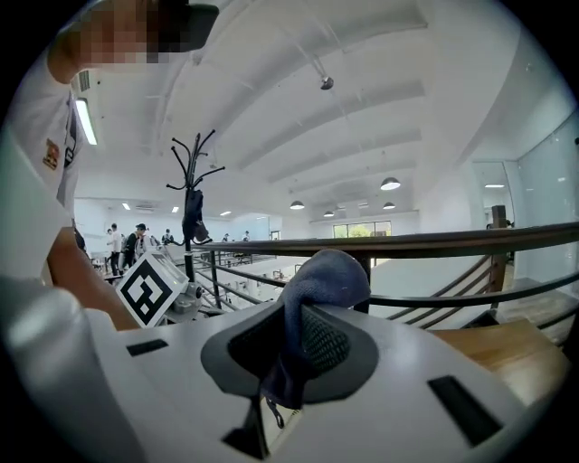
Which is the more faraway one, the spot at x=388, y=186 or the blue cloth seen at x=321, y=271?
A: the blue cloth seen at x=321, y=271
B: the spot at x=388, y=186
B
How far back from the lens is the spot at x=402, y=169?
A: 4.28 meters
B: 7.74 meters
A
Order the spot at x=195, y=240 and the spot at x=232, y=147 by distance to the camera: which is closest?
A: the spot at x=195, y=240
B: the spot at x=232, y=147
A
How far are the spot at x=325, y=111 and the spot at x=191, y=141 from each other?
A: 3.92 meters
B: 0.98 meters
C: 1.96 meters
A
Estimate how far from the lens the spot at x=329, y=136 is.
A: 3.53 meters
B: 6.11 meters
A
